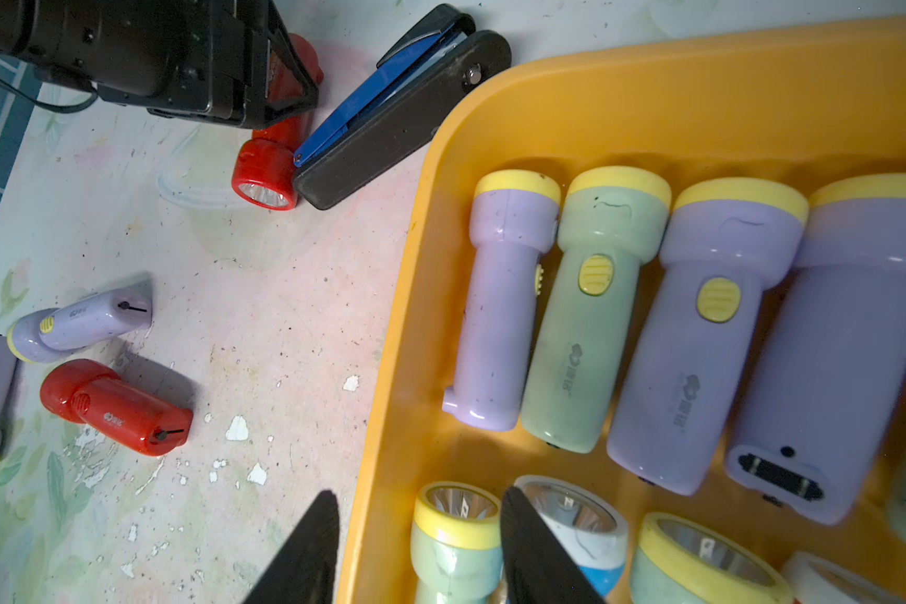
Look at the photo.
where's the shallow yellow plastic tray at pixel [778, 105] from the tool tip, lateral vertical and depth
Roughly is fine. Spell it out. right fourteen centimetres, then up nine centimetres, then forward ten centimetres
With respect to the gripper, is the red flashlight at pixel [83, 391] located on the left or on the right? left
What's the approach distance from the fingertips to the red flashlight at pixel [83, 391]? Roughly is fine. Spell it out. fifteen centimetres
